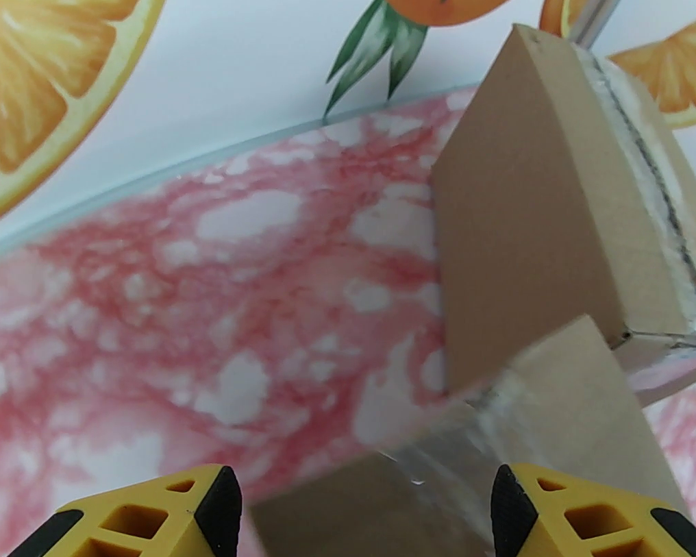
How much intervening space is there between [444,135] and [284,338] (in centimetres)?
26.6

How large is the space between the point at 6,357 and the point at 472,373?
0.313 m

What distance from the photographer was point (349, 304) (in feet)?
1.063

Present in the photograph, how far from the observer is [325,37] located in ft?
1.139

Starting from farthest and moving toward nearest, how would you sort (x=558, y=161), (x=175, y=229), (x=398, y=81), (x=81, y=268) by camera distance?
(x=398, y=81) → (x=175, y=229) → (x=81, y=268) → (x=558, y=161)

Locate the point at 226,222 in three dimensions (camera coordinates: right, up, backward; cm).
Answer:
(-9.0, 4.1, -33.5)

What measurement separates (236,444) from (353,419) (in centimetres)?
7.5

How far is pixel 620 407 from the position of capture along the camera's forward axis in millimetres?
131

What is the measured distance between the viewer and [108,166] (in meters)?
0.322

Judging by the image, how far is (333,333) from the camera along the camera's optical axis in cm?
31.1

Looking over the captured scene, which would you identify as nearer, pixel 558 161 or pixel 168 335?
pixel 558 161

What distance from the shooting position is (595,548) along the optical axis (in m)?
0.055

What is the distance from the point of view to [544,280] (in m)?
0.215

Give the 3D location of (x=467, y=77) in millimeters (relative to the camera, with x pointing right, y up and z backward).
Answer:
(146, 247, -518)

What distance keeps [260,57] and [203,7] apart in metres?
0.076

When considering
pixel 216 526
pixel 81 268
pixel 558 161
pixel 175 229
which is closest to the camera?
pixel 216 526

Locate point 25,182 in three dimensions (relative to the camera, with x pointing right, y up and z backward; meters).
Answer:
(-0.245, 0.069, -0.275)

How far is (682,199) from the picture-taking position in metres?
0.209

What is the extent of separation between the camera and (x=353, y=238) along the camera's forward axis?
35.3 cm

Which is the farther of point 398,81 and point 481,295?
point 398,81

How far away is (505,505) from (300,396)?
212mm

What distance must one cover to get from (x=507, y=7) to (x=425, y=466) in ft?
1.660
